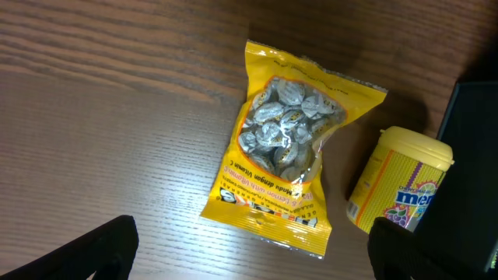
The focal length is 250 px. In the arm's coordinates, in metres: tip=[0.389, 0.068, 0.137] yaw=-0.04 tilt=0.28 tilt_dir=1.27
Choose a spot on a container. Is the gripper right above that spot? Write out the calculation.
Container: pixel (410, 162)
Going straight down, the gripper lands at: (239, 156)
Error right in the image ≈ 0.133 m
Error up in the image ≈ 0.000 m
Image right, in the arm's axes = (cos(yaw), sin(yaw)) = (cos(-0.04), sin(-0.04)) = (0.999, -0.040)
Image up, in the arm's axes = (-sin(yaw), cos(yaw)) = (0.040, 0.999)
Move = error right * image right + error up * image up = 0.133 * (0.999, -0.040) + 0.000 * (0.040, 0.999) = (0.133, -0.005) m
Target = tip + move = (0.389, 0.068) + (0.133, -0.005) = (0.522, 0.063) m
Distance to move = sqrt(0.133^2 + (-0.005)^2) = 0.133 m
Lined up (within 0.02 m)? 0.133 >= 0.02, so no
